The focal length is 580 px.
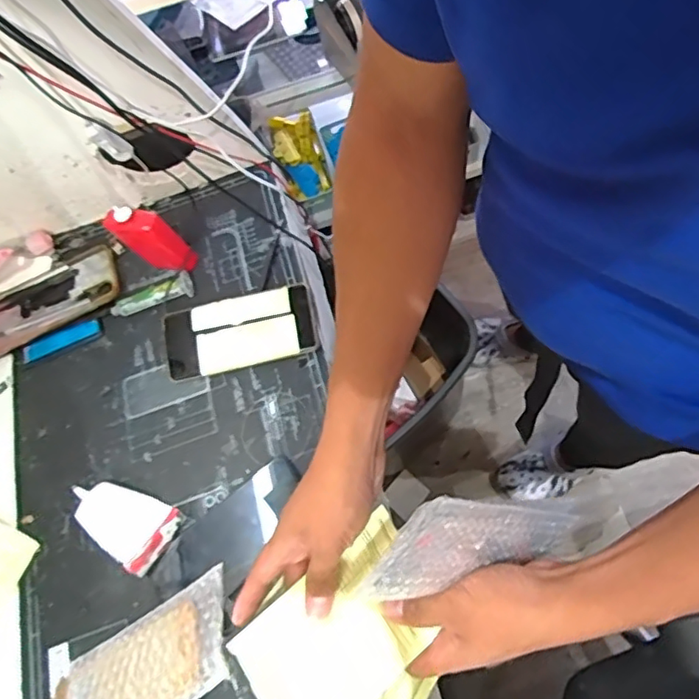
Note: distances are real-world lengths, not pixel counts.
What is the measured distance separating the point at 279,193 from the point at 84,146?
206 mm

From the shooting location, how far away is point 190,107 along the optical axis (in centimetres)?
59.2

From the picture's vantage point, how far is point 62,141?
59.8cm

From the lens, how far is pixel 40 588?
0.604m

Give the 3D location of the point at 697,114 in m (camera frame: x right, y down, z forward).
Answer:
(0.108, -0.072, 0.160)

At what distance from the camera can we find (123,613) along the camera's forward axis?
0.579 metres

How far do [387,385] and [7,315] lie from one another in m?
0.480

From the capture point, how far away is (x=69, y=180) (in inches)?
25.40

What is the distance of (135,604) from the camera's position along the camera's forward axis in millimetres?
578

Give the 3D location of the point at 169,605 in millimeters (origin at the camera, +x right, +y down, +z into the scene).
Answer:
(-149, 212, 545)

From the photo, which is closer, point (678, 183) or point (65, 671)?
point (678, 183)

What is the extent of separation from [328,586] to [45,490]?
331 mm

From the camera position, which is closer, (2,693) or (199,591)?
(199,591)

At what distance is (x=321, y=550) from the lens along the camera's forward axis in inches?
17.52

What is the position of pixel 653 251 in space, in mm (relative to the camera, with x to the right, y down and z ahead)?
(120, -39, 213)

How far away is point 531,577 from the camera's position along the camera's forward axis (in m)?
0.419

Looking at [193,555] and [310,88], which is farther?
[310,88]

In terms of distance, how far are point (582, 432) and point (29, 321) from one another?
1007 millimetres

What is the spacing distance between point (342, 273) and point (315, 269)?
34.7 cm

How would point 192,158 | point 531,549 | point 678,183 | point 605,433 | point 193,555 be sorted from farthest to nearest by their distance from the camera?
point 605,433 → point 192,158 → point 193,555 → point 531,549 → point 678,183

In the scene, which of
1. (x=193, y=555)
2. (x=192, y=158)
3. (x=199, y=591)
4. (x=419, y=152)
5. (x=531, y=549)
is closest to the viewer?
(x=419, y=152)

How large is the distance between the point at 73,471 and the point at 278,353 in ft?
0.753

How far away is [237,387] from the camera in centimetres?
62.4
